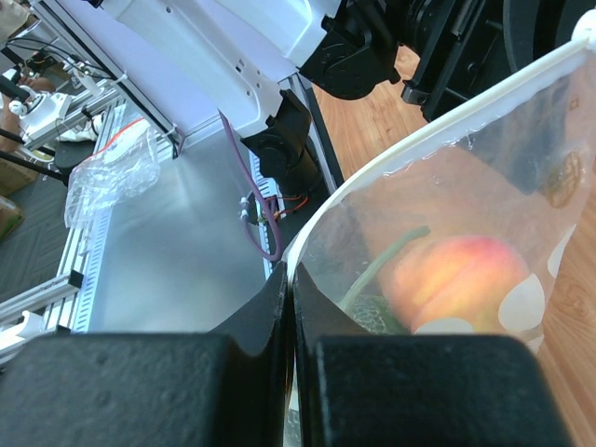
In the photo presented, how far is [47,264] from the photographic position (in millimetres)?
2364

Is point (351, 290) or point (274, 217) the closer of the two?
point (351, 290)

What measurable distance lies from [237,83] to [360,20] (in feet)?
0.509

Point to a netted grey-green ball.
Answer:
[372, 312]

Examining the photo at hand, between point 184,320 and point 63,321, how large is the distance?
28.8cm

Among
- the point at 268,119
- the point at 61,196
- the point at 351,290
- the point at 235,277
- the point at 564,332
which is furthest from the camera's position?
the point at 61,196

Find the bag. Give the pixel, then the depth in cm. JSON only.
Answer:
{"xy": [467, 186], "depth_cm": 15.4}

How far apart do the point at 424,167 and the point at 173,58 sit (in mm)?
326

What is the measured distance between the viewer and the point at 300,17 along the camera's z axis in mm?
288

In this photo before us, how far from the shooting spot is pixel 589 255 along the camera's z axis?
13.42 inches

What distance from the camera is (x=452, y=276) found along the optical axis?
0.573 feet

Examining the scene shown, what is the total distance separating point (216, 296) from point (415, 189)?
42.1 centimetres

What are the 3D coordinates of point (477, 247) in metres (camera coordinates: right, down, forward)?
(0.090, 0.012, 0.175)

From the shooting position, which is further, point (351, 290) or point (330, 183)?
point (330, 183)

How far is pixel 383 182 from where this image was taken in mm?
134

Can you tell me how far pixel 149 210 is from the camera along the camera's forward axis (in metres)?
0.711

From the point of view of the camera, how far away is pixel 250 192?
0.601m

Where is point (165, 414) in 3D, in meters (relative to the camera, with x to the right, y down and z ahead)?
(-0.010, 0.016, 0.029)

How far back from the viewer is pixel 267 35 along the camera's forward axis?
12.22 inches
